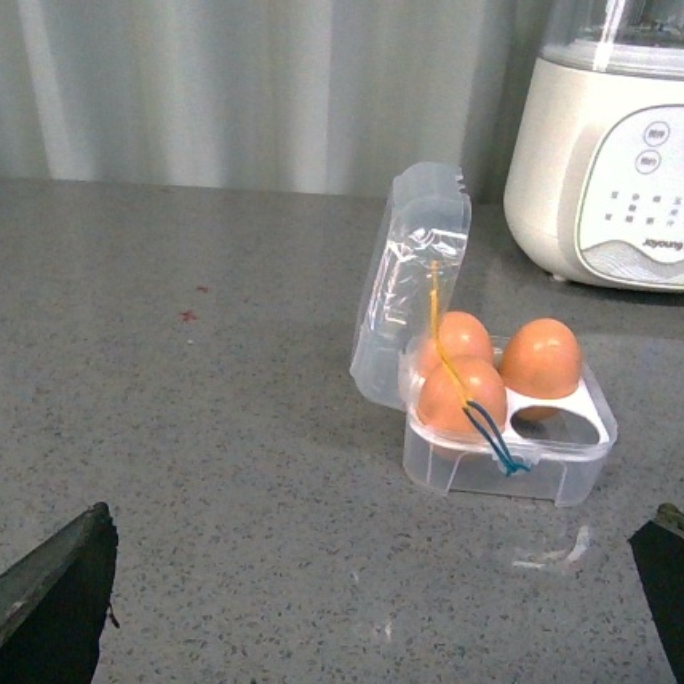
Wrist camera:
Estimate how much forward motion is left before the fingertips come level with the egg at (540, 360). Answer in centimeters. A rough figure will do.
Looks like 22 centimeters.
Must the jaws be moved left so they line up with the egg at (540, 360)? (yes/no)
No.
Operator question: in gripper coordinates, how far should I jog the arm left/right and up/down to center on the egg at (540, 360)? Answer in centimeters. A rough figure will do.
The gripper should go 11 centimeters to the right and 8 centimeters down.
